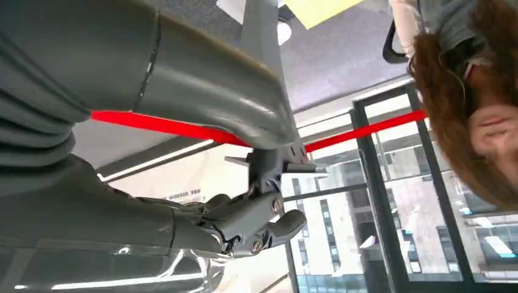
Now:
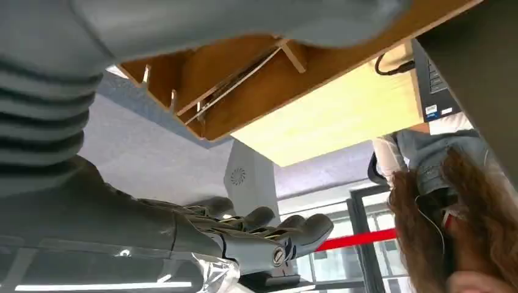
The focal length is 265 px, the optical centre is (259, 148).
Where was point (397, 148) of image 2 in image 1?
[418, 14]
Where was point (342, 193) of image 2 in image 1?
[345, 104]
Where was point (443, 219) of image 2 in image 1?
[466, 71]
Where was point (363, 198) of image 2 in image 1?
[366, 108]
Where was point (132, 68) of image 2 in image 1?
out of view
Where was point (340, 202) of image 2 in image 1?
[344, 114]
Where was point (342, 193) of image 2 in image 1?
[346, 104]
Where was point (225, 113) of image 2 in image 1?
out of view
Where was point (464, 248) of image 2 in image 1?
[484, 88]
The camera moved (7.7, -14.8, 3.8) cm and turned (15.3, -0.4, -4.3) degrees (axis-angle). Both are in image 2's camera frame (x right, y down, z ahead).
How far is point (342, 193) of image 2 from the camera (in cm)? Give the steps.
In image 1: (345, 104)
Lens distortion: small
With the camera's turn undone = (345, 104) rotated by (-15.3, 0.4, 4.3) degrees = (347, 182)
Parallax in y = 182 - 193 = -11 px
Pixels from centre = 182 - 148 = 34 px
Depth = (focal length * move down - pixels from centre * move ahead) / parallax = (265 * (-14.8) - 34 * 3.8) / (-11) = (-3922 - 129.2) / (-11) = -4051.2 / (-11) = 368.3 cm
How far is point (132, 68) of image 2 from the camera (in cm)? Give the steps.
In image 1: out of view, so can't triangulate
Depth: about 19.4 cm
